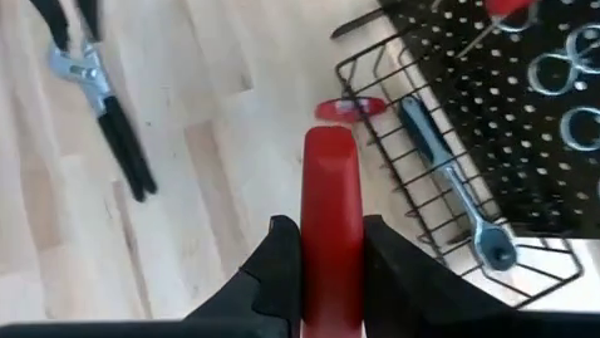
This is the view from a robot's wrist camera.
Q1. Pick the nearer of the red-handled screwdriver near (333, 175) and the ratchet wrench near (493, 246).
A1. The red-handled screwdriver.

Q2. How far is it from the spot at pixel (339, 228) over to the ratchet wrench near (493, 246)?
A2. Approx. 36cm.

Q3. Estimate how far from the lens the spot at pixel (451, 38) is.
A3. Approx. 36cm.

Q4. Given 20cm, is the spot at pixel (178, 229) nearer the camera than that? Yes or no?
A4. No.

